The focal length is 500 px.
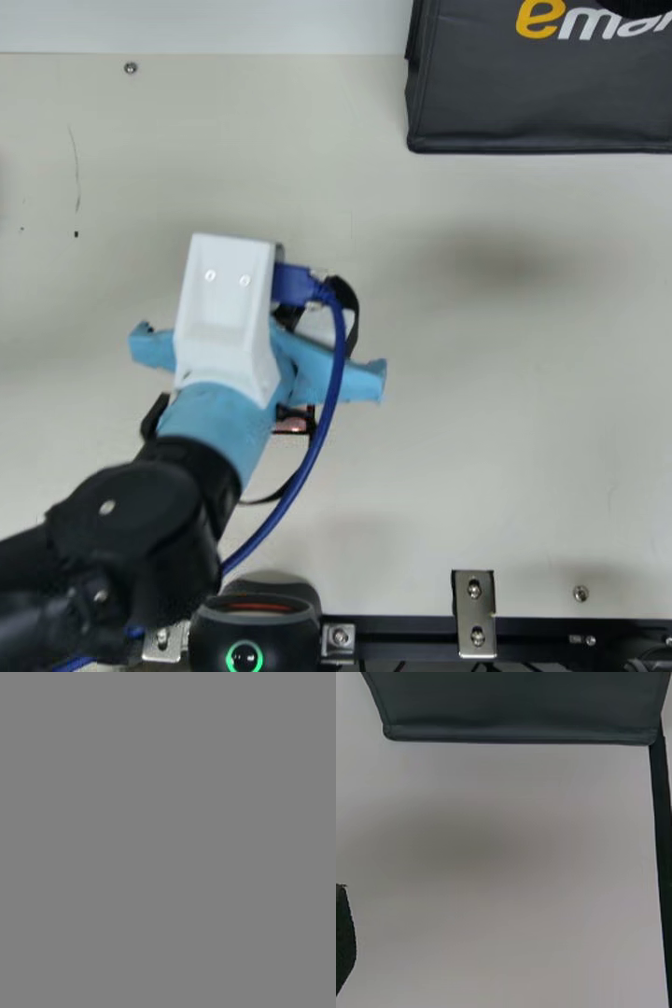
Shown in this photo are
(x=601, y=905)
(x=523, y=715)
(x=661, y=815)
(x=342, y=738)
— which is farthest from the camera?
(x=342, y=738)

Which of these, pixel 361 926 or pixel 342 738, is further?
pixel 342 738

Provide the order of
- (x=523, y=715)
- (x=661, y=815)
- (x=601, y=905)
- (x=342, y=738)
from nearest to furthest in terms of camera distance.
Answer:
(x=601, y=905) → (x=661, y=815) → (x=523, y=715) → (x=342, y=738)

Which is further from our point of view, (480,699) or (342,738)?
(342,738)

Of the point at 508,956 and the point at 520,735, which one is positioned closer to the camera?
the point at 508,956

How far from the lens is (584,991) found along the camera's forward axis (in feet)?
1.35

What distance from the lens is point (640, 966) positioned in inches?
16.46

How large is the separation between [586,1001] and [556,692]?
0.950 ft

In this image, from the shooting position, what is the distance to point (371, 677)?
1.606ft

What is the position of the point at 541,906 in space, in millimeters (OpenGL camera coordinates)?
(35, -61, -453)

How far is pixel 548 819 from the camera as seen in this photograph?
0.50 m

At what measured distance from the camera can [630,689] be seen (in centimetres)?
47.4

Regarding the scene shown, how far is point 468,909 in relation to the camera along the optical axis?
45.8cm

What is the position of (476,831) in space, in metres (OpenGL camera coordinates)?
(-0.025, 0.008, -0.496)

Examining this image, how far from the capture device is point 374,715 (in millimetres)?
576

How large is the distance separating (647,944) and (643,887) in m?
0.06

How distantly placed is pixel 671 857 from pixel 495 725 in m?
0.23

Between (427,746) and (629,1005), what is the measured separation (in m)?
0.34

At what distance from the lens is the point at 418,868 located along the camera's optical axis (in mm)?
482

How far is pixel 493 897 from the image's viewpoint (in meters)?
0.46

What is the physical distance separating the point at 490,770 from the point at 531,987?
228mm

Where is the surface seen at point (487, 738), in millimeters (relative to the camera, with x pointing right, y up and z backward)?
(-15, 108, -541)

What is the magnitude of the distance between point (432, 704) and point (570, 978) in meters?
0.30
